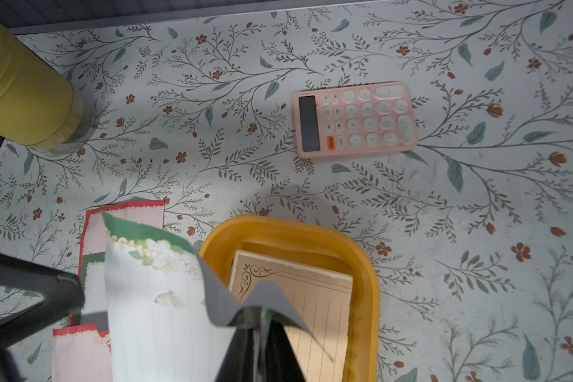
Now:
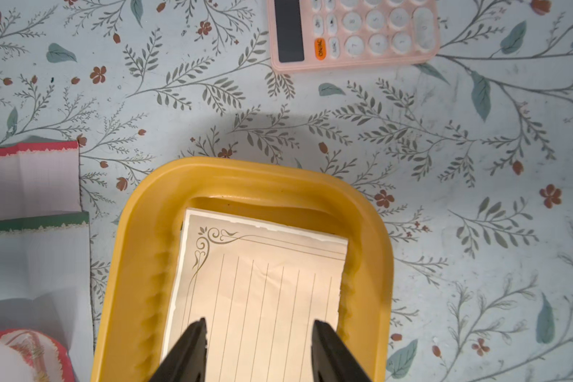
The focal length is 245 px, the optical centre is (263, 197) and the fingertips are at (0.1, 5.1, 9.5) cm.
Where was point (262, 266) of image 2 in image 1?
[289, 295]
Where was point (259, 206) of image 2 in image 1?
[287, 251]
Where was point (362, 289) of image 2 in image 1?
[364, 316]
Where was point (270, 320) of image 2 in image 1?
[295, 338]
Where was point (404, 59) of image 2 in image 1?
[392, 149]
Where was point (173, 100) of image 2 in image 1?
[229, 174]
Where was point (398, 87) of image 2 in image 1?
[390, 167]
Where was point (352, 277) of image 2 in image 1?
[357, 308]
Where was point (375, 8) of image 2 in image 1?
[369, 116]
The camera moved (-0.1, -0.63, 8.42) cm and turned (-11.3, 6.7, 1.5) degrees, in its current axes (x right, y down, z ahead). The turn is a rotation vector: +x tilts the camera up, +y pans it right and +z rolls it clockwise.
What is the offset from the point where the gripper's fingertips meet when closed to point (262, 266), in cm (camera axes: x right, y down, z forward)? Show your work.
Same point in image 1: (289, 295)
Lens distortion: small, but non-square pixels can throw off triangulation
Depth by eye: about 19.4 cm
Right of the camera: about -0.1 cm
Down from the camera: about 5.1 cm
From the fingertips = (right, down, depth) - fingertips = (-0.1, 5.1, 19.4) - (0.1, 5.1, 9.5) = (-0.2, 0.0, 9.9) cm
Between the fingers? no
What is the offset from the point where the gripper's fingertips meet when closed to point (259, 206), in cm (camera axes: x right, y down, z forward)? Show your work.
Same point in image 1: (287, 251)
Lens distortion: small
Without the rotation = (287, 251) rotated by (11.3, -6.7, -1.5) degrees = (259, 201)
Disparity in y = 201 - 206 = -5 px, too small to triangulate
Depth by eye: about 20.4 cm
Right of the camera = (x - centre x) * depth / focal length = (259 - 263) * 20.4 / 245 = -0.3 cm
Down from the camera = (y - centre y) * depth / focal length = (206 - 197) * 20.4 / 245 = 0.7 cm
From the fingertips = (right, down, depth) - fingertips = (-0.3, 0.7, 20.4) - (0.1, 5.1, 9.5) = (-0.4, -4.4, 10.9) cm
Between the fingers? no
